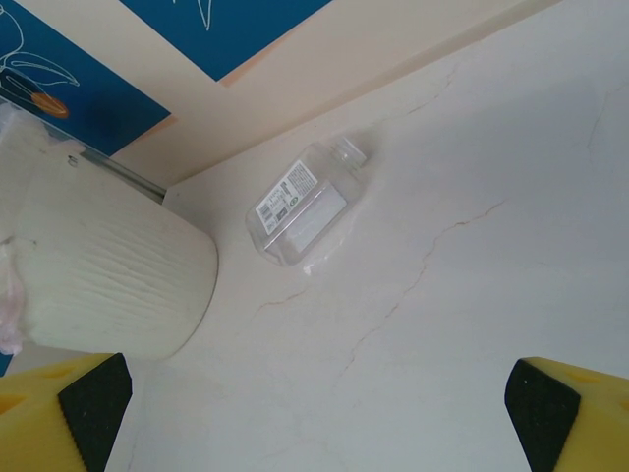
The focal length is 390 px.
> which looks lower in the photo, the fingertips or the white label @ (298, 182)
The fingertips.
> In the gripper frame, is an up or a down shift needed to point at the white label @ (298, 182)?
Down.
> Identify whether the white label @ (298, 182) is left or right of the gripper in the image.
Left.
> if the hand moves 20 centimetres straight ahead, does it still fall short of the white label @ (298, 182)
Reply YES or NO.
YES.
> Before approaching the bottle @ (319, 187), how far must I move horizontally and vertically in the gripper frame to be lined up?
0.3 centimetres to the right, then 7.0 centimetres down.
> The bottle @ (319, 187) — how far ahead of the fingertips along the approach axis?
33.1 centimetres.
